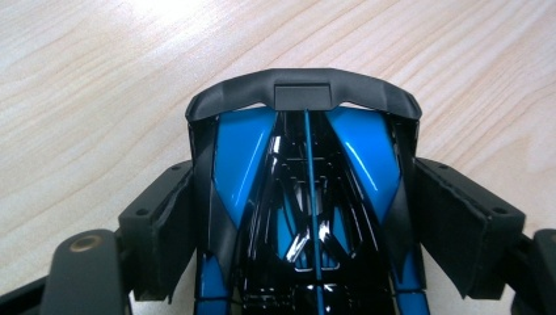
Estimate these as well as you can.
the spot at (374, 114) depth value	8cm
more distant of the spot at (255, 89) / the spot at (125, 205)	the spot at (125, 205)
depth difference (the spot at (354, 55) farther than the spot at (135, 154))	2cm
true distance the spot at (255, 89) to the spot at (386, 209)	5cm
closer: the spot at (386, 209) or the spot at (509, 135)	the spot at (386, 209)
